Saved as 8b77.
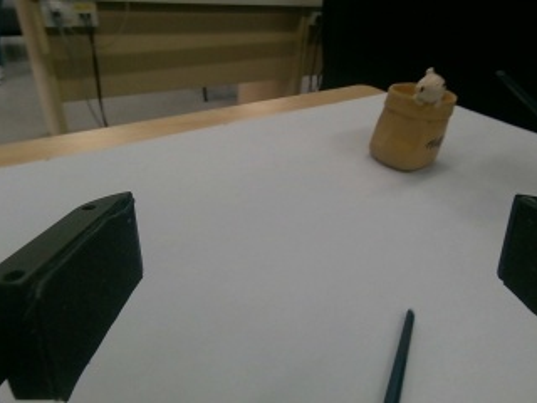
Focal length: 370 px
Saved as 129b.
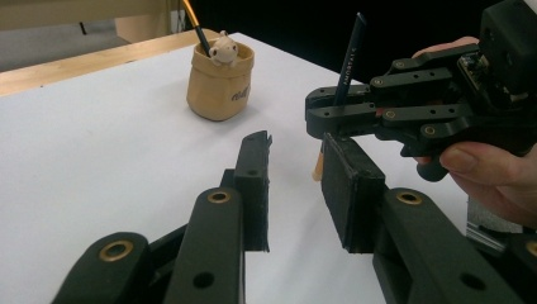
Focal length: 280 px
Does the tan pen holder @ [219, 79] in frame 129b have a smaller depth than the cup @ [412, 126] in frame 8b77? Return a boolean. True
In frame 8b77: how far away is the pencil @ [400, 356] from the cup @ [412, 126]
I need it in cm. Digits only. 24.8
